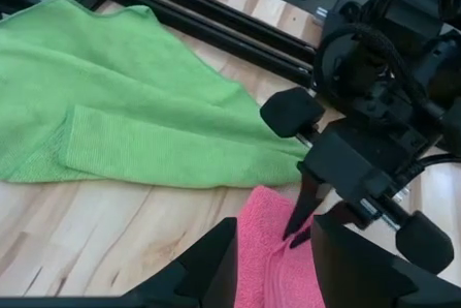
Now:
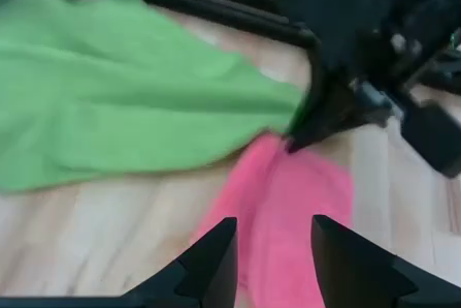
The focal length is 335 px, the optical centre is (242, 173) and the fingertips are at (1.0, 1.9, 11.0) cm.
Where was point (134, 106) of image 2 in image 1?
[139, 119]
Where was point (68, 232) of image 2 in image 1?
[64, 226]
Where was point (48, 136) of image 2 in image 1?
[56, 136]
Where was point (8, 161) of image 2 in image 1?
[15, 154]
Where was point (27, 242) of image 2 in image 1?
[24, 231]
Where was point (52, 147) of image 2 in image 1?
[57, 147]
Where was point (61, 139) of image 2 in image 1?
[67, 140]
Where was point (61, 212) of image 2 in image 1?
[59, 208]
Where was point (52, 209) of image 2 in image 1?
[50, 204]
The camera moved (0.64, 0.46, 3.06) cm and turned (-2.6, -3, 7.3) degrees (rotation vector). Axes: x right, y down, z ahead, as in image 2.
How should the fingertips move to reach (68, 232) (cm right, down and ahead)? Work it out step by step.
Match in image 1: (64, 226)
Lens distortion: small
With the camera's turn undone = (64, 226) rotated by (2.6, 3, -7.3) degrees = (94, 230)
Parallax in x = 94 - 68 = 26 px
Pixels from centre = 94 - 242 = -148 px
Depth = (focal length · move right - pixels from centre · move ahead) / parallax = (335 · 0.64 - (-148) · 3.06) / 26 = (214.4 - (-452.88)) / 26 = 667.28 / 26 = 25.7 cm
Right of the camera = (x - centre x) · depth / focal length = (68 - 242) · 25.7 / 335 = -13.3 cm
Down from the camera = (y - centre y) · depth / focal length = (232 - 173) · 25.7 / 335 = 4.5 cm
From the fingertips = (right, down, depth) - fingertips = (-13.3, 4.5, 25.7) - (1.0, 1.9, 11.0) = (-14.3, 2.6, 14.7) cm
Between the fingers? no
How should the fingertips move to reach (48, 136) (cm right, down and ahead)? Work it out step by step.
Match in image 1: (56, 136)
Lens distortion: small
With the camera's turn undone = (56, 136) rotated by (2.6, 3, -7.3) degrees = (74, 144)
Parallax in x = 74 - 48 = 26 px
Pixels from centre = 74 - 242 = -168 px
Depth = (focal length · move right - pixels from centre · move ahead) / parallax = (335 · 0.64 - (-168) · 3.06) / 26 = (214.4 - (-514.08)) / 26 = 728.48 / 26 = 28.0 cm
Right of the camera = (x - centre x) · depth / focal length = (48 - 242) · 28.0 / 335 = -16.2 cm
Down from the camera = (y - centre y) · depth / focal length = (136 - 173) · 28.0 / 335 = -3.1 cm
From the fingertips = (right, down, depth) - fingertips = (-16.2, -3.1, 28.0) - (1.0, 1.9, 11.0) = (-17.2, -5.0, 17.0) cm
Between the fingers? no
